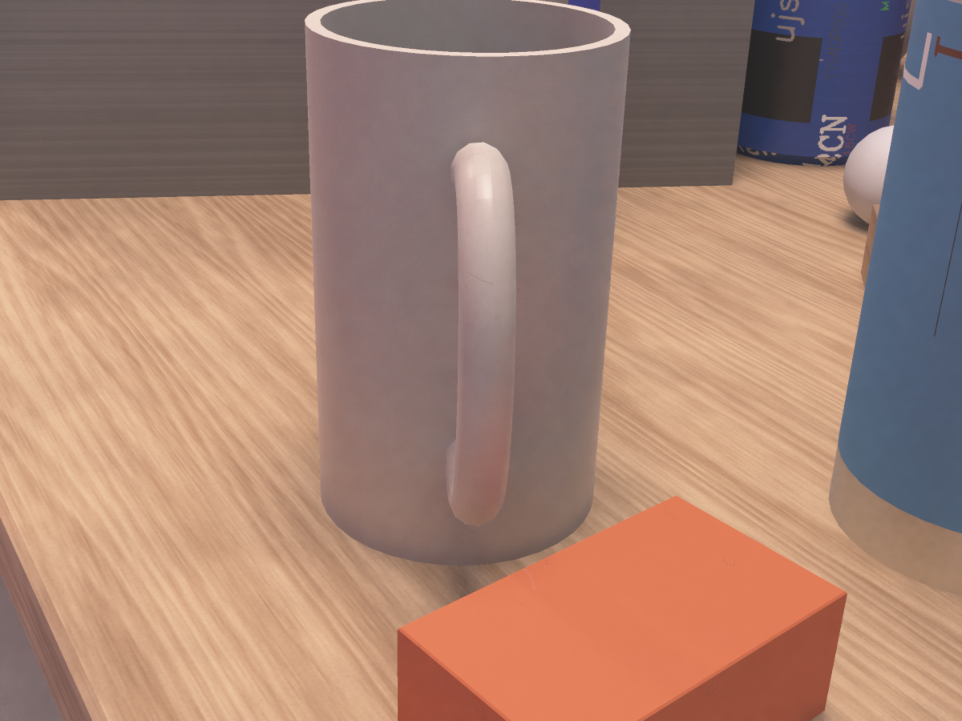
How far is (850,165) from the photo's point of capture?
0.463 m

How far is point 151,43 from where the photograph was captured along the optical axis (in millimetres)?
457

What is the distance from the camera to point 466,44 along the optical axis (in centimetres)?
27.8

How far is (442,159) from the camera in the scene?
22.6cm

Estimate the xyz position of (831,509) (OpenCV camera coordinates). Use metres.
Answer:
(0.083, 0.035, 0.288)

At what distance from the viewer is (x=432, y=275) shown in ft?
0.774

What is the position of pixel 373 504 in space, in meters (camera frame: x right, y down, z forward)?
(-0.023, 0.031, 0.264)

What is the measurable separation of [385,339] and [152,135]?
0.867 feet

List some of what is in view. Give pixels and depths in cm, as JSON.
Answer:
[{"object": "mug", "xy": [407, 267], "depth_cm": 23.6}]

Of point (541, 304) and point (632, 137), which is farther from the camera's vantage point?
point (632, 137)

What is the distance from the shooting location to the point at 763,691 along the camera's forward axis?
20.7 cm

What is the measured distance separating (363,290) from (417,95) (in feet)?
0.139

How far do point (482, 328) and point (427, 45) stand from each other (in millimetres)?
100

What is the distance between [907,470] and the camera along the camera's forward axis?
0.258 metres

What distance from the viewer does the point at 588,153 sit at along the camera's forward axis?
0.236 m

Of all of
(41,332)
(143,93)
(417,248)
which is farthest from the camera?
(143,93)

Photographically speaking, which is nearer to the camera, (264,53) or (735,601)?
(735,601)

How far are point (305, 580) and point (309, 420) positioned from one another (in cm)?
7.0
